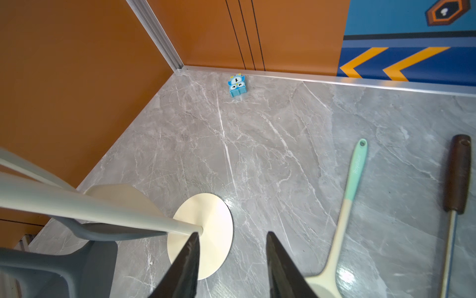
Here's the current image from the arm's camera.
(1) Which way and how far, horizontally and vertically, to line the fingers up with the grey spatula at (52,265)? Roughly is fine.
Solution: Left by 167 mm and down by 72 mm.
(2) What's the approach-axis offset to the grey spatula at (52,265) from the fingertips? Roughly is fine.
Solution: 27 mm.
